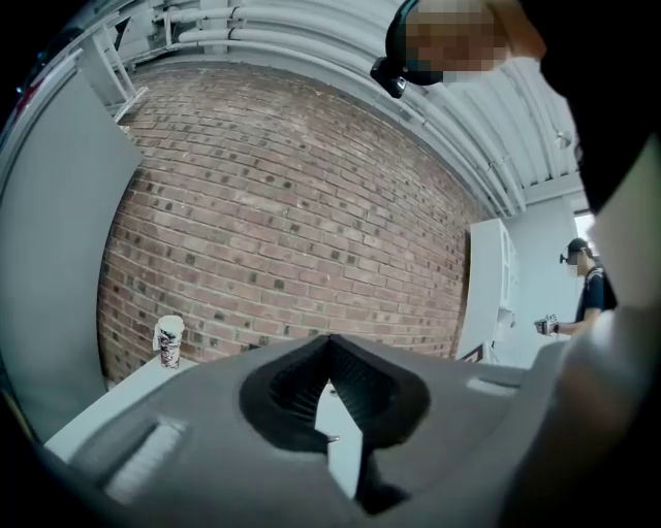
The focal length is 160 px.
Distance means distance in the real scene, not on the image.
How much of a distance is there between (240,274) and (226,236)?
0.511ft

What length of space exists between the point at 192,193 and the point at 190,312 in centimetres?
47.7

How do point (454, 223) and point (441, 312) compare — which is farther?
point (454, 223)

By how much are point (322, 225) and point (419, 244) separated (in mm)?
611

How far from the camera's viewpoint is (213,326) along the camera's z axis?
1.587 feet

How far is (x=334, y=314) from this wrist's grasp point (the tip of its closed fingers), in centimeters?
56.8

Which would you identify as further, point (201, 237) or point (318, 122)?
point (318, 122)

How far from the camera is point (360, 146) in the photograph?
77.5 cm

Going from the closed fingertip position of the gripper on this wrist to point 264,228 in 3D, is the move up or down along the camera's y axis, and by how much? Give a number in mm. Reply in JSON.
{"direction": "up", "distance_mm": 175}

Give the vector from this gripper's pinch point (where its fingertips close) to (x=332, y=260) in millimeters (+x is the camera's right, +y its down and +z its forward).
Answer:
(5, -49, 552)

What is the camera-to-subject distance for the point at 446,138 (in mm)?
928

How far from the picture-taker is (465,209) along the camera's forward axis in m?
1.15

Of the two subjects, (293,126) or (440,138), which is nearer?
(293,126)

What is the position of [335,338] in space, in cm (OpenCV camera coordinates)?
(0.4, 5.4, 9.8)

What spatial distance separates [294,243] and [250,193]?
280 millimetres

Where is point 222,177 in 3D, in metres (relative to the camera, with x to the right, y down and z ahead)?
(-0.442, -0.340, 0.529)

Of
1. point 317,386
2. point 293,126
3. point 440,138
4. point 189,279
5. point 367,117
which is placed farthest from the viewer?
point 440,138

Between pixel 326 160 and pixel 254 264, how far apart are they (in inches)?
23.42

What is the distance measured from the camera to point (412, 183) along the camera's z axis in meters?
0.89

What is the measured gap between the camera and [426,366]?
0.06m

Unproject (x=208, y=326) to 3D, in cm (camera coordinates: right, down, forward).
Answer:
(-45.9, 25.7, 47.7)

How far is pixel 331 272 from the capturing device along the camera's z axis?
65.7 cm

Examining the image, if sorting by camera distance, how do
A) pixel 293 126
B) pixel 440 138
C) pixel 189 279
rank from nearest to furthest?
pixel 189 279 → pixel 293 126 → pixel 440 138

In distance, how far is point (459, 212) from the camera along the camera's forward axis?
1.09 metres

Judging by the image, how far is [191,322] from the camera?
0.46m

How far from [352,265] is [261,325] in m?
0.46

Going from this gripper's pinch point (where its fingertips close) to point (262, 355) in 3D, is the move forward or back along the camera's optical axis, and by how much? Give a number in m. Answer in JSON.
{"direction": "back", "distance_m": 0.038}
